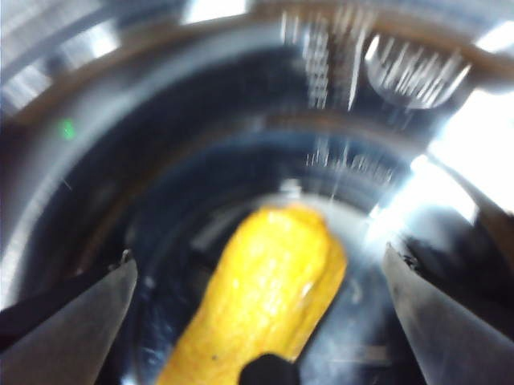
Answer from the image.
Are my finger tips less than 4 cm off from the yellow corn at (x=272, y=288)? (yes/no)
Yes
